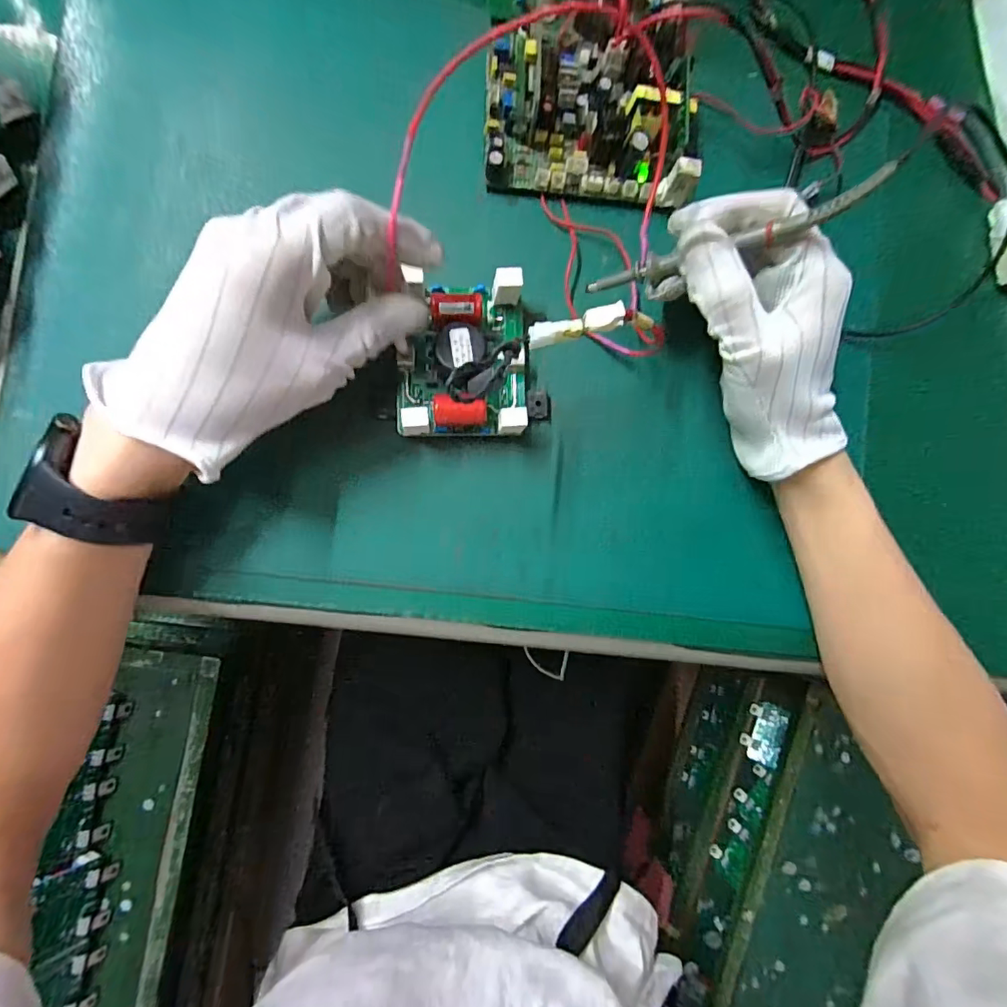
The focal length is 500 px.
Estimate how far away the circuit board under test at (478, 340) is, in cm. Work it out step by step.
Opposite edges: (497, 268), (496, 437)
Physical size ≈ 9.3 cm
Apparent size = √((497 − 496)² + (437 − 268)²) = 169 px
Distance = focal length × physical size / apparent size = 500 × 9.3 / 169 = 27.5 cm
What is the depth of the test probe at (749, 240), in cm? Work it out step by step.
Opposite edges: (586, 293), (901, 165)
Physical size ≈ 15.9 cm
Apparent size = √((901 − 586)² + (293 − 165)²) = 340 px
Distance = focal length × physical size / apparent size = 500 × 15.9 / 340 = 23.4 cm
